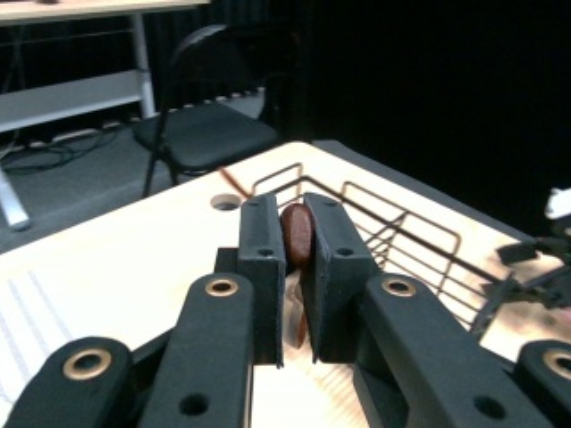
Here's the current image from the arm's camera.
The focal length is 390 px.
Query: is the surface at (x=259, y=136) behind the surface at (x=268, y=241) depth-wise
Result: yep
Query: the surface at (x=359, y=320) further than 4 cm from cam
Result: yep
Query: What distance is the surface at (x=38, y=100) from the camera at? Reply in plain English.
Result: The surface at (x=38, y=100) sits 151.1 cm from the camera.
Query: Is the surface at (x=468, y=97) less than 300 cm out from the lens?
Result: yep
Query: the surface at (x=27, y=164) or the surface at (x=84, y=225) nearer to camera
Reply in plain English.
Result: Of the surface at (x=27, y=164) and the surface at (x=84, y=225), the camera is closer to the surface at (x=84, y=225).
